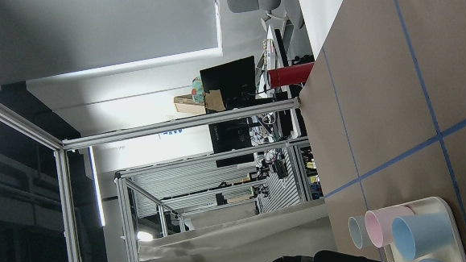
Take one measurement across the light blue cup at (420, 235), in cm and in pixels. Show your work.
Physical size ≈ 9.7 cm
Edges: (394, 240), (452, 230)
Size in the image = √((452 − 394)² + (240 − 230)²) = 59 px
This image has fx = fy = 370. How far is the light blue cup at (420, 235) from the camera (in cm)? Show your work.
Depth = focal length × physical size / size in the image = 370 × 9.7 / 59 = 60.8 cm
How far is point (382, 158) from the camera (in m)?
0.85
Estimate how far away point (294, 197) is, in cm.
215.2
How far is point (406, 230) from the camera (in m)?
0.65
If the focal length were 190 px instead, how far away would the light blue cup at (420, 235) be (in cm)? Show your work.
Depth = focal length × physical size / size in the image = 190 × 9.7 / 59 = 31.2 cm
